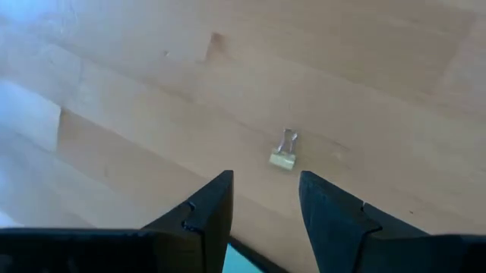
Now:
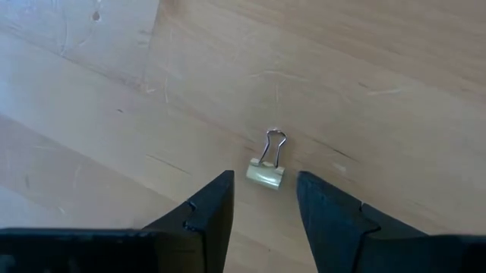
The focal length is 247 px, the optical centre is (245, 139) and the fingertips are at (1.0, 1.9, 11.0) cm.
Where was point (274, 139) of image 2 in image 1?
[289, 136]
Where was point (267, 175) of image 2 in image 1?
[284, 160]
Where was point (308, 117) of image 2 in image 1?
[313, 120]
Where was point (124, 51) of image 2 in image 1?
[183, 75]
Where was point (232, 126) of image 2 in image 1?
[259, 126]
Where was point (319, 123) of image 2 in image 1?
[323, 125]
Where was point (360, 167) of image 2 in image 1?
[355, 157]
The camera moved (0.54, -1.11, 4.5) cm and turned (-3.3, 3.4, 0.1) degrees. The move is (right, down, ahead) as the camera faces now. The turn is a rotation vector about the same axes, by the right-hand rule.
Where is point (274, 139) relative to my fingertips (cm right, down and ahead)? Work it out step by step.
Match in image 1: (289, 136)
Lens distortion: small
Without the rotation = (289, 136) rotated by (3.3, -3.4, -0.1) degrees = (274, 122)
Parallax in y = 122 − 139 = -17 px
Pixels from centre = 122 − 139 = -17 px
Depth = (focal length × move down − pixels from centre × move ahead) ÷ parallax = (247 × (-1.11) − (-17) × 4.5) ÷ (-17) = (-274.17 − (-76.5)) ÷ (-17) = -197.67 ÷ (-17) = 11.6 cm
Right of the camera = (x − centre x) × depth ÷ focal length = (274 − 245) × 11.6 ÷ 247 = 1.4 cm
Down from the camera = (y − centre y) × depth ÷ focal length = (139 − 139) × 11.6 ÷ 247 = 0.0 cm
From the fingertips = (right, down, depth) − fingertips = (1.4, 0.0, 11.6) − (1.0, 1.9, 11.0) = (0.4, -1.9, 0.6) cm
Between the fingers? maybe
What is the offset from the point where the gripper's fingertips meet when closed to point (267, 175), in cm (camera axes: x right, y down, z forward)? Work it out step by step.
Match in image 1: (284, 160)
Lens distortion: small
Without the rotation = (284, 160) rotated by (3.3, -3.4, -0.1) degrees = (269, 146)
Parallax in y = 146 − 175 = -29 px
Pixels from centre = 146 − 139 = 7 px
Depth = (focal length × move down − pixels from centre × move ahead) ÷ parallax = (247 × (-1.11) − 7 × 4.5) ÷ (-29) = (-274.17 − 31.5) ÷ (-29) = -305.67 ÷ (-29) = 10.5 cm
Right of the camera = (x − centre x) × depth ÷ focal length = (267 − 245) × 10.5 ÷ 247 = 0.9 cm
Down from the camera = (y − centre y) × depth ÷ focal length = (175 − 139) × 10.5 ÷ 247 = 1.5 cm
From the fingertips = (right, down, depth) − fingertips = (0.9, 1.5, 10.5) − (1.0, 1.9, 11.0) = (-0.1, -0.4, -0.5) cm
Between the fingers? yes
